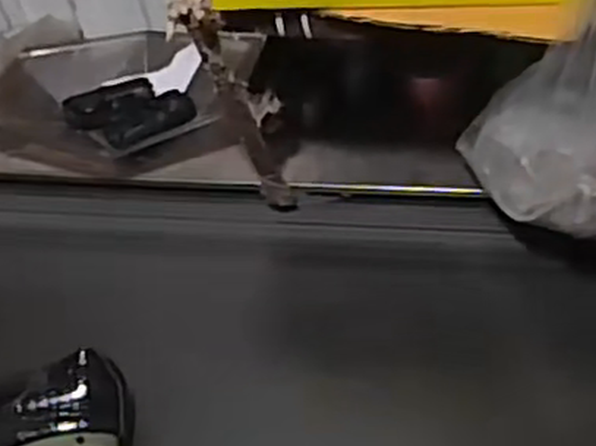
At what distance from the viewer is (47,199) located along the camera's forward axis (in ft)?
3.930

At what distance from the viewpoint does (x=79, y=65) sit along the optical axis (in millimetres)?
1210

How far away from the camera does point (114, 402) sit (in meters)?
0.791

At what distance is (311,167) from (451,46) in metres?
0.217

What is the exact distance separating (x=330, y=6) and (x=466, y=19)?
120 mm

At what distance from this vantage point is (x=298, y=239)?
1.025m

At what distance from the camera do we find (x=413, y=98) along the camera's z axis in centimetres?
101.9

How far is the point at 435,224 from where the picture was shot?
970 millimetres

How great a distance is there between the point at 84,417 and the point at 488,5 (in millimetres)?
505

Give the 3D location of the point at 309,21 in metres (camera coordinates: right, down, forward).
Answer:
(0.014, -0.184, 0.774)

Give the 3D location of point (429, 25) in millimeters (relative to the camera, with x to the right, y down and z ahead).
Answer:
(118, -174, 742)

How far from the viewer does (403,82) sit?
1.019 metres

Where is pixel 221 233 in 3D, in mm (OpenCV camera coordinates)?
(-90, 11, 1077)

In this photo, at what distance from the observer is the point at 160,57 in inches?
45.98

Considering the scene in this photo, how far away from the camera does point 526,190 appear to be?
2.740 ft
